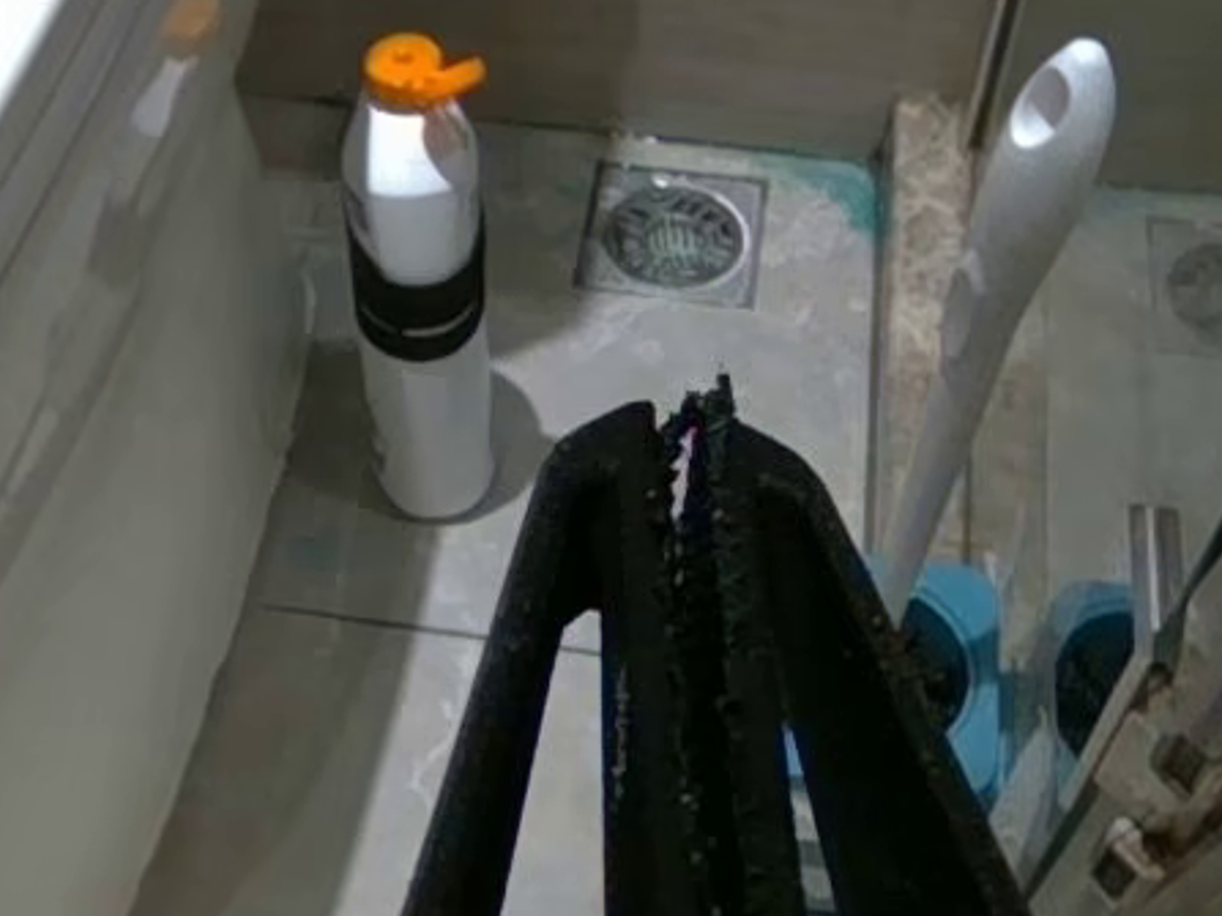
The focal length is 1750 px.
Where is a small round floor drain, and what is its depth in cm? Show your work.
Location: (665, 233)
Endpoints: (600, 236), (742, 236)
Apparent span = 742 - 600 = 142 px
True span ≈ 7.9 cm
Distance from the camera = focal length * true span / apparent span = 1750 * 7.9 / 142 = 97.4 cm
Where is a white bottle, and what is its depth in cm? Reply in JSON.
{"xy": [411, 138], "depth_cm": 68.6}
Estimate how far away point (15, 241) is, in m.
0.431
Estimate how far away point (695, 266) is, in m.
0.959
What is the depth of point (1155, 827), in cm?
46.9
